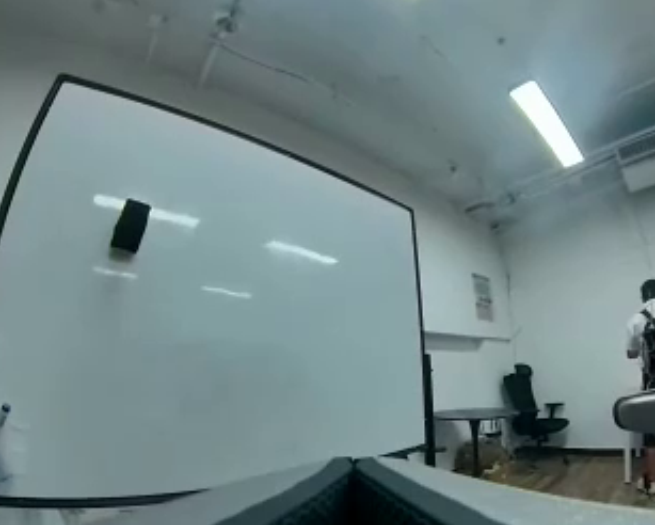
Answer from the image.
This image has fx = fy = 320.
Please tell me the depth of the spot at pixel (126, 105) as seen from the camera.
0.71 m
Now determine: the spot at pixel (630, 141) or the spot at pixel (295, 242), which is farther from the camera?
The spot at pixel (630, 141)
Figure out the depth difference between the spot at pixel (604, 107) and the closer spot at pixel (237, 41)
0.47 m
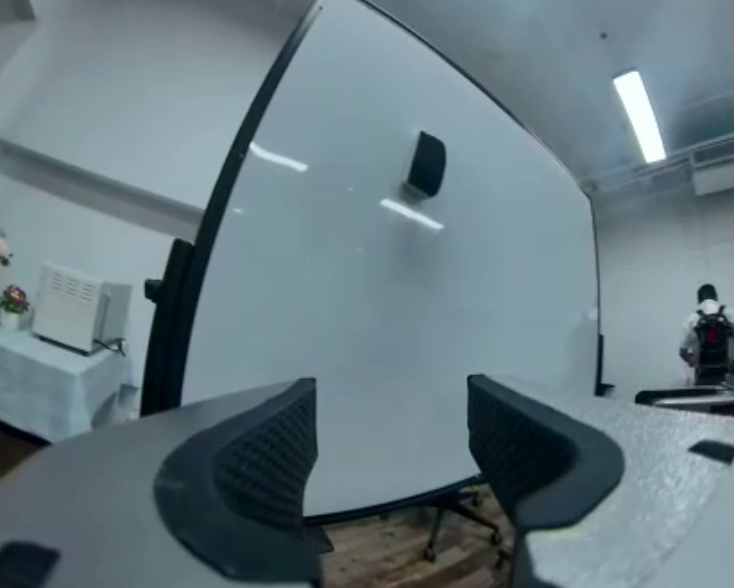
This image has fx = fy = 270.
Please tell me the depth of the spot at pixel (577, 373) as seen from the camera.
0.72 m
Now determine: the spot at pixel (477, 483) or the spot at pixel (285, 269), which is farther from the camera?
The spot at pixel (477, 483)
